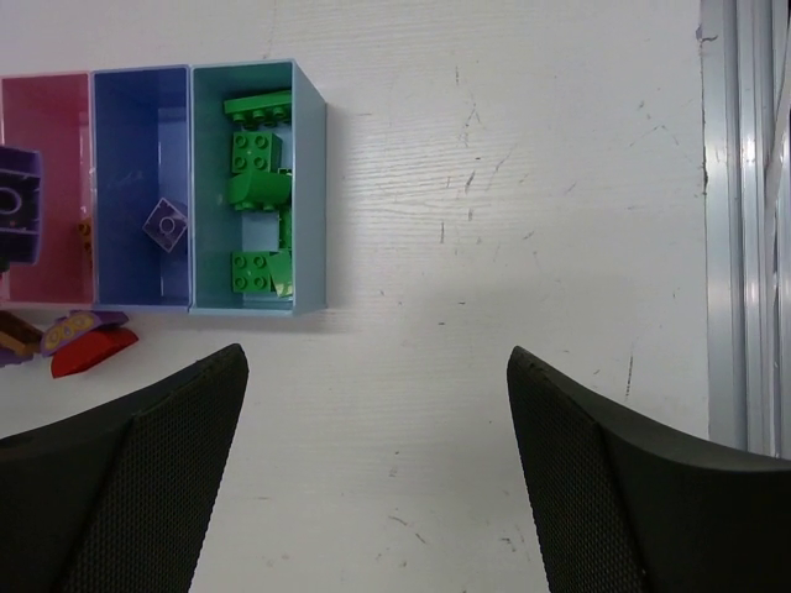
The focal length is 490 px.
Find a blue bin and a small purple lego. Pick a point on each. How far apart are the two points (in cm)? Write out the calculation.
Blue bin: at (124, 136), depth ≈ 36.1 cm
Small purple lego: at (164, 222), depth ≈ 38.6 cm
Gap in the image plane ≈ 6.4 cm
Depth gap = 38.6 - 36.1 = 2.5 cm
Straight-line distance = sqrt(gap in the image plane^2 + depth gap^2) = sqrt(6.4^2 + 2.5^2) = 6.9 cm
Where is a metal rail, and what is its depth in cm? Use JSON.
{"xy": [742, 222], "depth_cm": 35.2}
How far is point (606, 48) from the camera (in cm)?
35.0
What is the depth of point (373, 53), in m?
0.38
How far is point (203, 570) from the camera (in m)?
0.42
